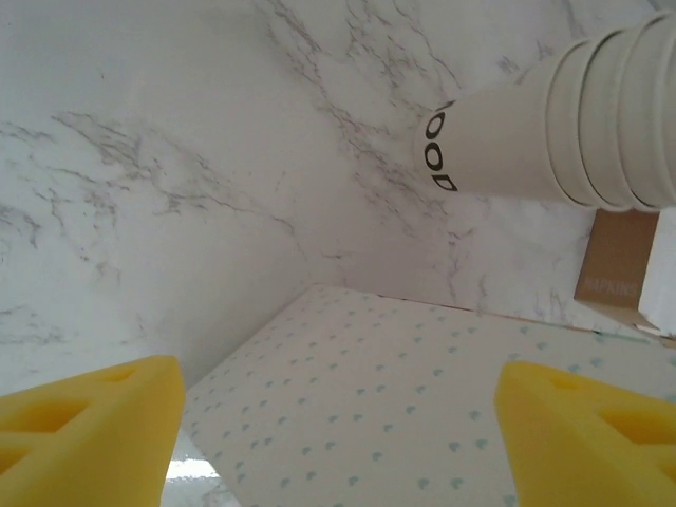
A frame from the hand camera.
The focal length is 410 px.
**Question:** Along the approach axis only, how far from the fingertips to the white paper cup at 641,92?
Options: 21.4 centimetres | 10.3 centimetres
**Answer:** 10.3 centimetres

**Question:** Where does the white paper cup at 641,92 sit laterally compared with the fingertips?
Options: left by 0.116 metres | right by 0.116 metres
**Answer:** right by 0.116 metres

